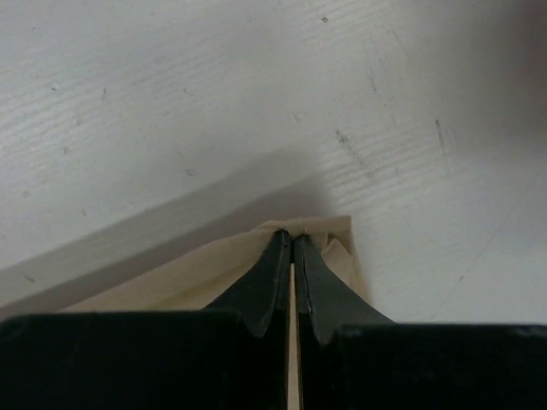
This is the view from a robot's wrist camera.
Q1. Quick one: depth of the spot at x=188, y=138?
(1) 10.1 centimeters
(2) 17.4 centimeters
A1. 2

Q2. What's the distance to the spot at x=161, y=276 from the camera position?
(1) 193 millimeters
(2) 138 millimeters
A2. 1

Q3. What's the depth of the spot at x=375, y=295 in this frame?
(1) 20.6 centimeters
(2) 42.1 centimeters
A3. 1

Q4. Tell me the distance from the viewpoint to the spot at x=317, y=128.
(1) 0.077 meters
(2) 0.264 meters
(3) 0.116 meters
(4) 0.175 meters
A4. 4

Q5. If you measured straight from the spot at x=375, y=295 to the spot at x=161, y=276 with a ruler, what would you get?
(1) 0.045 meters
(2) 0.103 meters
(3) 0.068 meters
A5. 2

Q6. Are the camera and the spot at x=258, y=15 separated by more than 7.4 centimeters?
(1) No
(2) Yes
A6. 2

